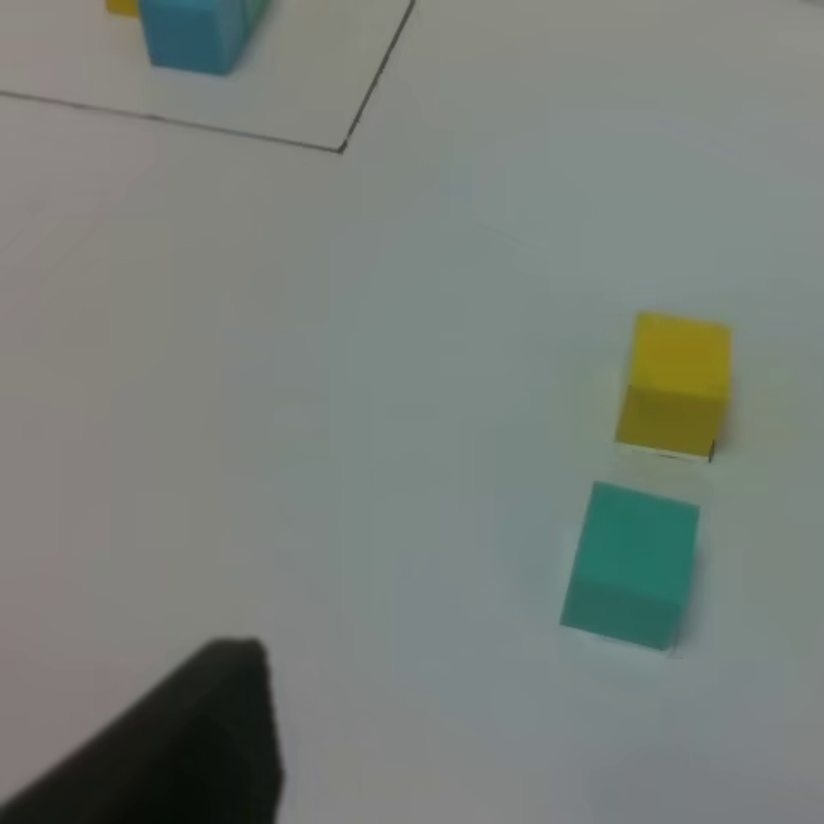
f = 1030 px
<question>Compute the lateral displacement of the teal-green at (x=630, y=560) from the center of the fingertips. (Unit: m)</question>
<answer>right: 0.026</answer>
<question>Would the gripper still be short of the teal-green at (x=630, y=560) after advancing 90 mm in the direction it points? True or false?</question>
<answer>True</answer>
